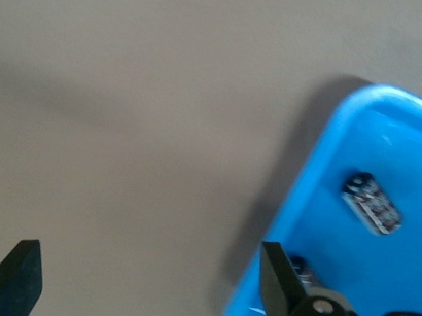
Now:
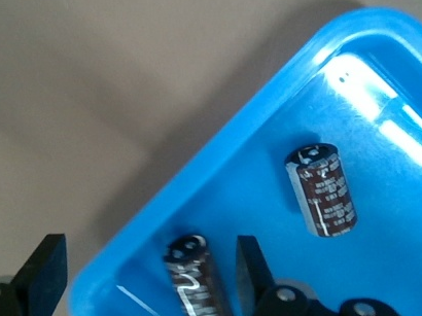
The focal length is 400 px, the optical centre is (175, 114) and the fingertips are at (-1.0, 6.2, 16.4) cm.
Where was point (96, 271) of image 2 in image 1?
[236, 302]
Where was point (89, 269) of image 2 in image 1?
[230, 302]
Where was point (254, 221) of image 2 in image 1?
[332, 236]
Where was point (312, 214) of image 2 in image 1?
[369, 222]
